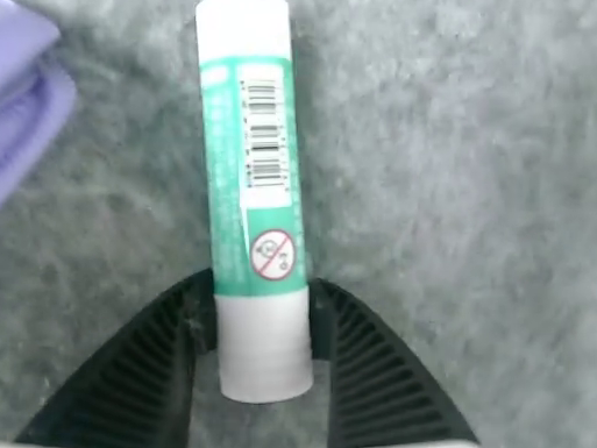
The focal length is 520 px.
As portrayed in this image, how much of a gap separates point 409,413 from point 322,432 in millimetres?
46

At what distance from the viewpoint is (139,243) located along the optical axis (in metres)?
0.12

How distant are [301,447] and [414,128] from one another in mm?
81

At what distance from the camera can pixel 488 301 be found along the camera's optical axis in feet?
0.42

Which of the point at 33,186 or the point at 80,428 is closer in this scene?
the point at 80,428

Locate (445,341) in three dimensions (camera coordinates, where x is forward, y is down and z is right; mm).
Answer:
(128, 28, 35)

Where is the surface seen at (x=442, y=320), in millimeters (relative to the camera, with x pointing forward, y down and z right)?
(127, 23, 35)

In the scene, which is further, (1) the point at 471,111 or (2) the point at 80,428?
(1) the point at 471,111

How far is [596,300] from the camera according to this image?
13.0 cm

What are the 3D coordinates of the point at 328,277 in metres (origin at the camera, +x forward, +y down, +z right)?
(0.125, 0.013, 0.007)

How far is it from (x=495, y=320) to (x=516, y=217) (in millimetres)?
25

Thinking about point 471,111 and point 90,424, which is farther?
point 471,111

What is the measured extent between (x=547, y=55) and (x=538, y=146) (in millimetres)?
22

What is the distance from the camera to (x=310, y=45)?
124mm

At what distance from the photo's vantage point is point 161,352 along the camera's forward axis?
0.321ft

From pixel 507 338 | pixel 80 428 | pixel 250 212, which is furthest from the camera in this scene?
pixel 507 338

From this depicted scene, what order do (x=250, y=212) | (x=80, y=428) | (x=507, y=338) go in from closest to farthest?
1. (x=80, y=428)
2. (x=250, y=212)
3. (x=507, y=338)

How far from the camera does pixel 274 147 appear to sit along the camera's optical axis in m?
0.11

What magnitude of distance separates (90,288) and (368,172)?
71 mm

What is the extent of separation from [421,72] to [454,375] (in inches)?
2.87

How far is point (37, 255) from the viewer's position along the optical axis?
0.12 meters

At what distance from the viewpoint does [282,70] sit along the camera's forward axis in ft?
0.36

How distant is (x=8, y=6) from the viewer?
0.370ft
